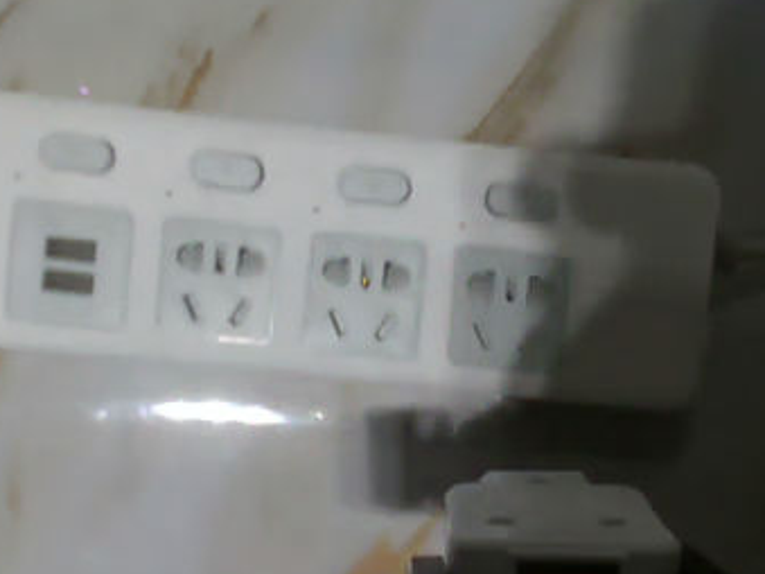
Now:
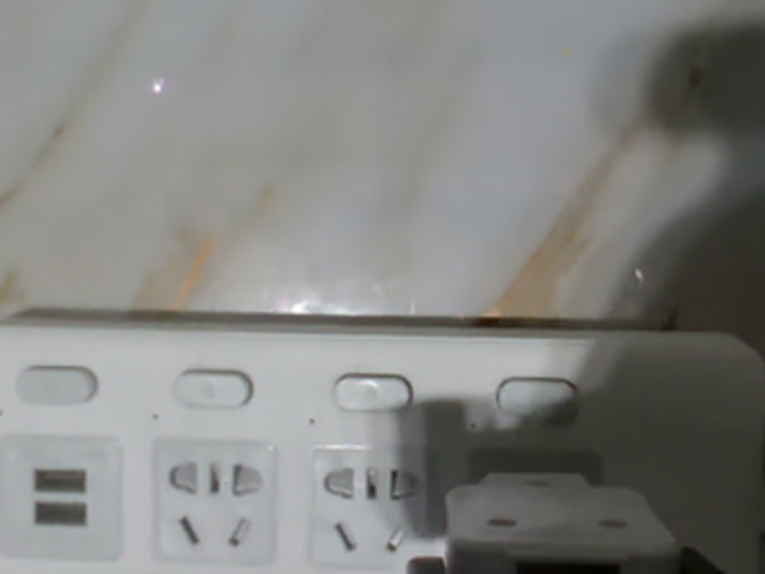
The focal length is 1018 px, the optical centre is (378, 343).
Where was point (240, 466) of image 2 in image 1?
[245, 249]
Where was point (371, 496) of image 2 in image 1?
[364, 285]
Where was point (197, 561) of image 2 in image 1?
[195, 338]
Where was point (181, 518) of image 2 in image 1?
[184, 295]
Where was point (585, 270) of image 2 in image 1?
[557, 105]
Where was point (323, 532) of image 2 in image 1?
[317, 317]
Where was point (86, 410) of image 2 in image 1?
[103, 181]
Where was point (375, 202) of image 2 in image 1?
[371, 33]
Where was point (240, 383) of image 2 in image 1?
[253, 166]
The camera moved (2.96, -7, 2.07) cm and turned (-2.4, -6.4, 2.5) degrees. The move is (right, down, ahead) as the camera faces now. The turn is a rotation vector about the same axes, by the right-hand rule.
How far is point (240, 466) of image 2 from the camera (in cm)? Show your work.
Match in image 1: (245, 249)
Lens distortion: small
With the camera's turn undone = (245, 249) rotated by (2.4, 6.4, -2.5) degrees = (354, 210)
Disparity in y = 210 - 466 = -256 px
Pixels from centre = 210 - 343 = -133 px
Depth = (focal length * move down - pixels from centre * move ahead) / disparity = (1018 * (-7) - (-133) * 2.07) / (-256) = (-7126 - (-275.31)) / (-256) = -6850.69 / (-256) = 26.8 cm
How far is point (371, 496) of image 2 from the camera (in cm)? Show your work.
Match in image 1: (364, 285)
Lens distortion: small
With the camera's turn undone = (364, 285) rotated by (2.4, 6.4, -2.5) degrees = (475, 240)
Disparity in y = 240 - 496 = -256 px
Pixels from centre = 240 - 343 = -103 px
Depth = (focal length * move down - pixels from centre * move ahead) / disparity = (1018 * (-7) - (-103) * 2.07) / (-256) = (-7126 - (-213.21)) / (-256) = -6912.79 / (-256) = 27.0 cm
